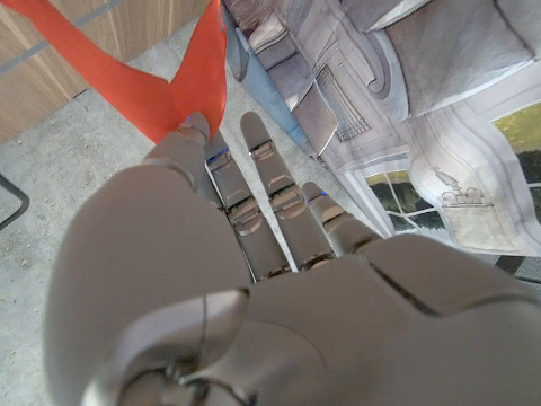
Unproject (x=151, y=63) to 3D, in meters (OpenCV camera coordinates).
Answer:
(-0.367, -0.392, 0.732)

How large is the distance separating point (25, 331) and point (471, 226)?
1127 mm

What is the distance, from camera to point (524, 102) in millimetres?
445

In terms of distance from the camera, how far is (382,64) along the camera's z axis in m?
0.557

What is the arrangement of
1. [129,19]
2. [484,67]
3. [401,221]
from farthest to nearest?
1. [401,221]
2. [129,19]
3. [484,67]

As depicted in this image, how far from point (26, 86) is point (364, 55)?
28.71 inches

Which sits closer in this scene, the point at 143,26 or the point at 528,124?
the point at 528,124

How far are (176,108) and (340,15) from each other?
54.4 cm

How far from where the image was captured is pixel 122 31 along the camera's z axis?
1.882 feet

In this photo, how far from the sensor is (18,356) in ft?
1.856

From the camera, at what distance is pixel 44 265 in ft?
1.961

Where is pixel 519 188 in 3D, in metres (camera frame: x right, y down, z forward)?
(0.431, -0.022, 0.518)

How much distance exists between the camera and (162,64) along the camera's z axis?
745 millimetres

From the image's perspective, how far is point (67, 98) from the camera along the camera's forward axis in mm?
614

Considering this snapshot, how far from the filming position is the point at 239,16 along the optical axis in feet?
2.447

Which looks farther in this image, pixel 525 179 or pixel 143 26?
pixel 143 26

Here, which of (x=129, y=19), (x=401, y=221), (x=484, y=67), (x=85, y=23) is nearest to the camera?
(x=484, y=67)

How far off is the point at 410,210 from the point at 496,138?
0.272 metres

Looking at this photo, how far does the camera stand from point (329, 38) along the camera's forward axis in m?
0.603

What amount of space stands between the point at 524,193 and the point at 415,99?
0.774 ft

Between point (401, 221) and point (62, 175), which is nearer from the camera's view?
point (62, 175)

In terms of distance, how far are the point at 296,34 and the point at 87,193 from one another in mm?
698

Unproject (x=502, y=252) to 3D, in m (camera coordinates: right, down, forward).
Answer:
(0.480, 0.097, 0.610)
